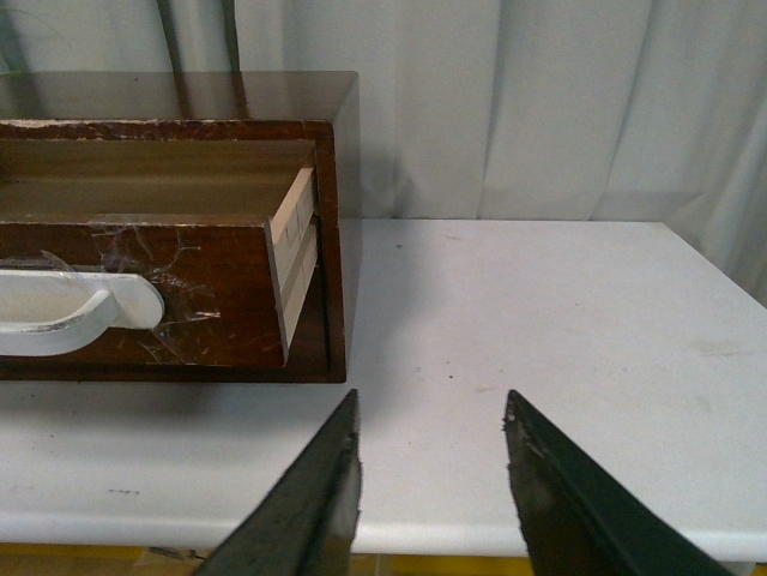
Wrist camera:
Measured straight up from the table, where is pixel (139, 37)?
23.1 centimetres

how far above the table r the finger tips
20.0 centimetres

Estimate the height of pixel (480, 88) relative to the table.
18.0 centimetres

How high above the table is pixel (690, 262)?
0.0 centimetres

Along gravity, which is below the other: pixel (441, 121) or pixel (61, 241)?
pixel (441, 121)

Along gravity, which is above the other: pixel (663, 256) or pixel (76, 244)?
pixel (76, 244)

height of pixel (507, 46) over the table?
22.4 centimetres

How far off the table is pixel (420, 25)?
24.4 centimetres

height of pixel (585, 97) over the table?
17.1 centimetres

